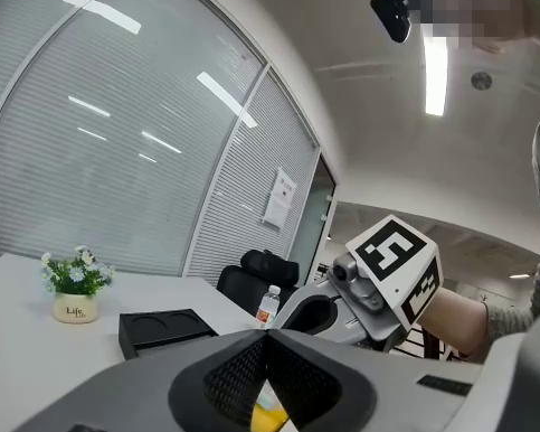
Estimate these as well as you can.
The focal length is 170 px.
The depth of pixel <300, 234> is 8.6 feet.
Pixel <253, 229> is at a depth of 4.4 feet.
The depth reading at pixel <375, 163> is 8.7 feet.
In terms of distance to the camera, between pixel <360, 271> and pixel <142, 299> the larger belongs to pixel <142, 299>.
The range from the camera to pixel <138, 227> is 2.3 feet.
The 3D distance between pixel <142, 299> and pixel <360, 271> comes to 2.3 feet.
